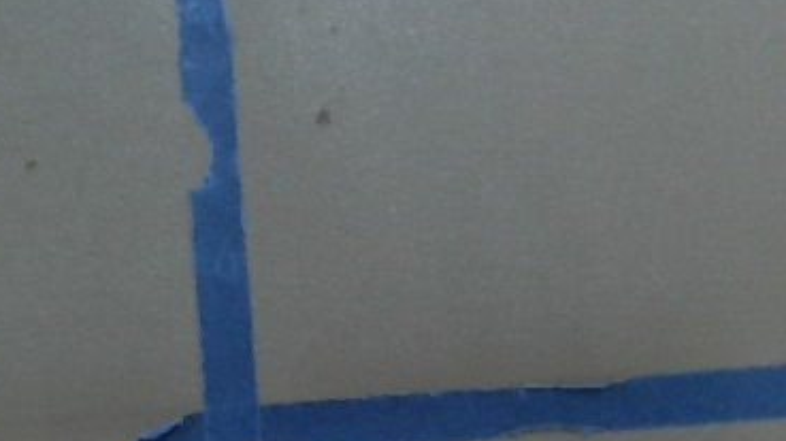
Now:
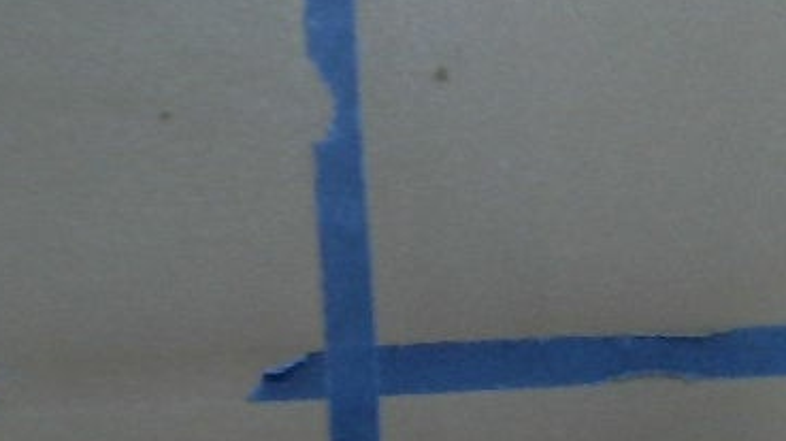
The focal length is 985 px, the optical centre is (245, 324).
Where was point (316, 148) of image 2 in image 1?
[193, 196]
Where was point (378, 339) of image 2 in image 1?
[260, 398]
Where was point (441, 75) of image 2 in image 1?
[324, 117]
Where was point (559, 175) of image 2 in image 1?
[448, 222]
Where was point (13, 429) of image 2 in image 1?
out of view
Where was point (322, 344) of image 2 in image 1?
[201, 405]
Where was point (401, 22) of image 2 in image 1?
[280, 62]
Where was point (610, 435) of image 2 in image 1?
out of view
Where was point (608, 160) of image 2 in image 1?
[499, 205]
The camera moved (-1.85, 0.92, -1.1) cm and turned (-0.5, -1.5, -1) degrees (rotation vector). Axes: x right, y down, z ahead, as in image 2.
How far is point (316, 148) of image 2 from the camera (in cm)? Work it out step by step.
In image 1: (193, 196)
Lens distortion: small
Without the rotation = (193, 196) rotated by (0.5, 1.5, 1) degrees = (221, 187)
Shift in x = 221 - 316 = -95 px
Pixels from centre = 221 - 245 = -24 px
Depth = (focal length × move right - pixels from centre × move ahead) / shift = (985 × (-1.85) - (-24) × (-1.1)) / (-95) = (-1822.25 - 26.4) / (-95) = -1848.65 / (-95) = 19.5 cm
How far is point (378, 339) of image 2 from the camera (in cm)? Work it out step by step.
In image 1: (260, 398)
Lens distortion: small
Without the rotation = (260, 398) rotated by (0.5, 1.5, 1) degrees = (285, 390)
Shift in x = 285 - 378 = -93 px
Pixels from centre = 285 - 245 = 40 px
Depth = (focal length × move right - pixels from centre × move ahead) / shift = (985 × (-1.85) - 40 × (-1.1)) / (-93) = (-1822.25 - (-44)) / (-93) = -1778.25 / (-93) = 19.1 cm
